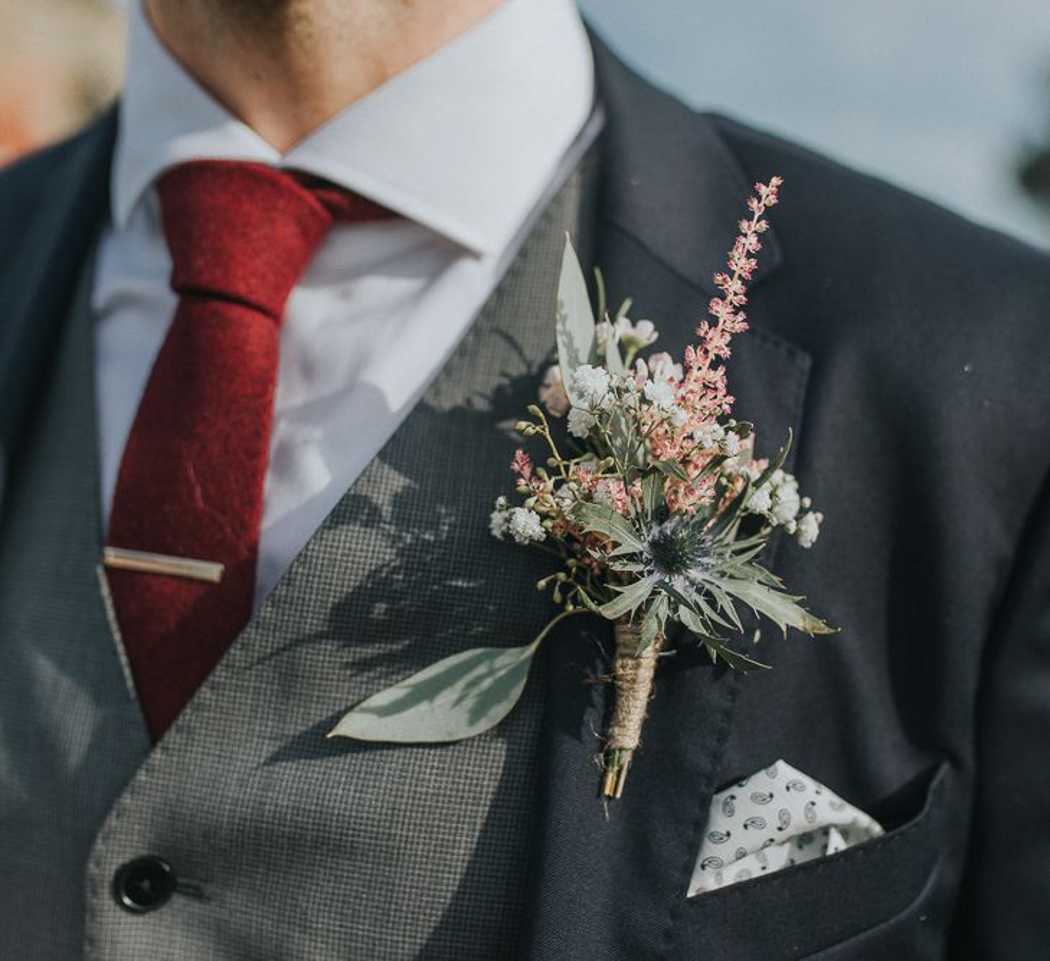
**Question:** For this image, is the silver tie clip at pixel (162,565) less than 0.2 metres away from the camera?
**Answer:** No

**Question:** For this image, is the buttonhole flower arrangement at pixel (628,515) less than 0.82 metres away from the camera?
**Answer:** Yes

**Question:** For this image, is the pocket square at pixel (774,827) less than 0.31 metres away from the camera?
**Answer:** No

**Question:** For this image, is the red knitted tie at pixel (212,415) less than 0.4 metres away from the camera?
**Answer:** No

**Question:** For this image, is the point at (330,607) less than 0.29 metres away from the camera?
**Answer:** No

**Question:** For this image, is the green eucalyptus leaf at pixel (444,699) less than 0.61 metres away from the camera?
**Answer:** Yes

